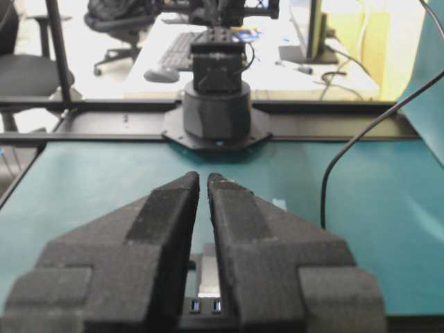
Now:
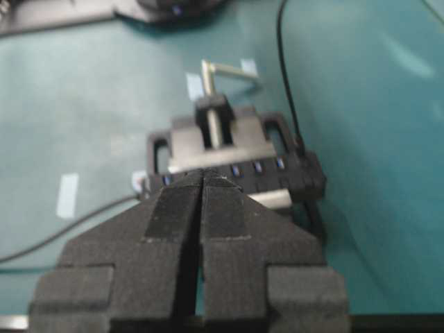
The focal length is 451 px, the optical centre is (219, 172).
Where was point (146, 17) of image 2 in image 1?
[190, 143]
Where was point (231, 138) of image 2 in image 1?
hidden
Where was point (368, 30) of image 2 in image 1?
[393, 189]
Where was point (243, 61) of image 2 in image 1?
[275, 198]
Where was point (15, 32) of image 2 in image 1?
[69, 139]
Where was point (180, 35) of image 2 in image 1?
[219, 165]
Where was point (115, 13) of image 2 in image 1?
[163, 135]
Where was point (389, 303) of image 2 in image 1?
out of view
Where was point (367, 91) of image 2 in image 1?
[391, 246]
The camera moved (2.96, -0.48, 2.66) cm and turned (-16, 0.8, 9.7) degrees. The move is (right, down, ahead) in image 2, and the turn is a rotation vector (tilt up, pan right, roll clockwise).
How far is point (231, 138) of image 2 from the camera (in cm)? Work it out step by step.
In image 1: hidden, so can't triangulate
Estimated depth ≈ 48.4 cm
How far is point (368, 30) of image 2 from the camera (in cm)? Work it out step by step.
In image 1: (393, 189)
Lens distortion: small
Without the rotation = (393, 189) rotated by (16, -0.8, -9.7) degrees = (382, 31)
Parallax in x = 382 - 368 = 14 px
Pixels from centre = 382 - 219 = 163 px
Depth = (focal length · move right - pixels from centre · move ahead) / parallax = (451 · 2.96 - 163 · 2.66) / 14 = (1334.96 - 433.58) / 14 = 901.38 / 14 = 64.4 cm
